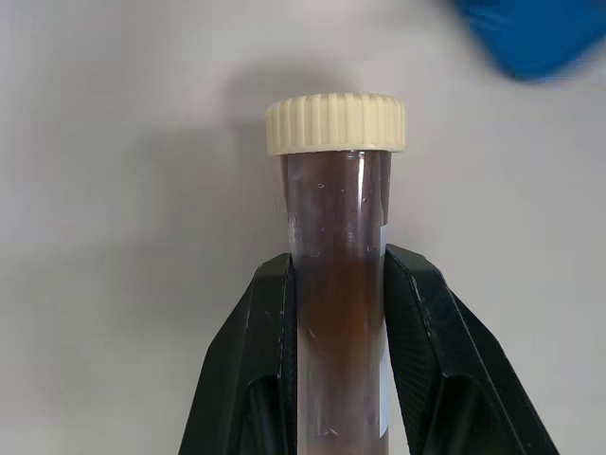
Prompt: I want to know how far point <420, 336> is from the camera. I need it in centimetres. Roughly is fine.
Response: 7

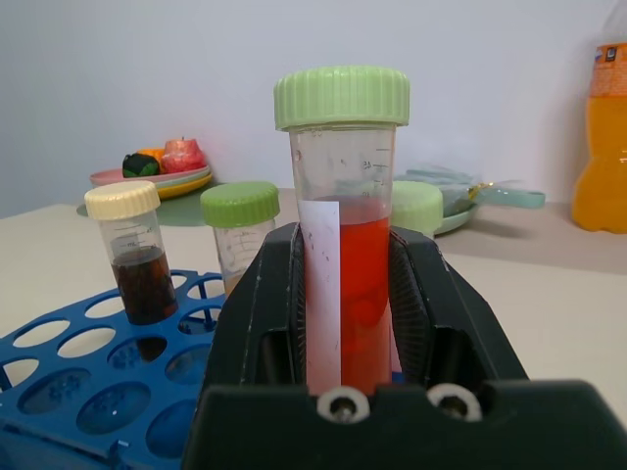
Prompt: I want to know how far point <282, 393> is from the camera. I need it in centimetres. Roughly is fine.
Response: 6

